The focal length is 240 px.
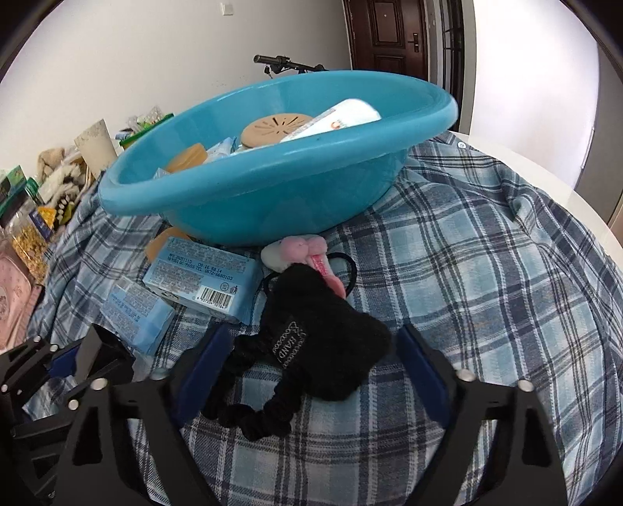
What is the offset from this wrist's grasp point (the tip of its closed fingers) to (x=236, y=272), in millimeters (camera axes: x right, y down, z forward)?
(-48, -29, 18)

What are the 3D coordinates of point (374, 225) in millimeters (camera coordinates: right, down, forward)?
(46, -25, 167)

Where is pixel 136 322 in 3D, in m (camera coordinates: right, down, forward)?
(-0.122, 0.044, 0.131)

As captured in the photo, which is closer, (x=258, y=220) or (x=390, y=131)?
(x=390, y=131)

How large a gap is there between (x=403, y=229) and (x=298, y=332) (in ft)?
0.354

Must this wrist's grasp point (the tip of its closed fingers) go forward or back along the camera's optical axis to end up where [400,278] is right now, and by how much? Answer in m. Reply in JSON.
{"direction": "forward", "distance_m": 0.022}

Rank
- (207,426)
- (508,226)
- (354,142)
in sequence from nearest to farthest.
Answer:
(354,142) → (207,426) → (508,226)

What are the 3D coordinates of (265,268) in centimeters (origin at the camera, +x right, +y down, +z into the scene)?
(-3.1, 0.6, 16.3)

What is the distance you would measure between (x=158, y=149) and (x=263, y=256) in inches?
8.72

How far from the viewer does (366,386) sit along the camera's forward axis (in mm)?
109

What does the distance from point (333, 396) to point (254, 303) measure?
0.083m

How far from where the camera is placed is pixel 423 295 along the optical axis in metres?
0.139

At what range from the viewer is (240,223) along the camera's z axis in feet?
0.438

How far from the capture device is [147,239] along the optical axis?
0.231 m

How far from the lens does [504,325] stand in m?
0.111

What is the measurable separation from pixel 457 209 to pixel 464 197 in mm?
14

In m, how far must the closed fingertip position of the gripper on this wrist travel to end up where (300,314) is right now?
0.027

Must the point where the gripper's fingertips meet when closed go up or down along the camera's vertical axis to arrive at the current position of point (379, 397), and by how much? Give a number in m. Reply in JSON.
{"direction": "down", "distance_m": 0.034}

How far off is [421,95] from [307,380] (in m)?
0.237

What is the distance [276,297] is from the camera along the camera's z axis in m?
0.117

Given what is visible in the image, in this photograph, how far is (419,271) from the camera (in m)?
0.150

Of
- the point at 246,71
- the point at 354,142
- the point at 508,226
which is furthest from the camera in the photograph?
the point at 246,71

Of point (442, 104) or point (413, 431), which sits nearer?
point (413, 431)

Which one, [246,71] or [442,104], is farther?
[246,71]

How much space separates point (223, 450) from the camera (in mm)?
95

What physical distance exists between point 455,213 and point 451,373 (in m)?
0.132

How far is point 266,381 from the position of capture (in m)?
0.119
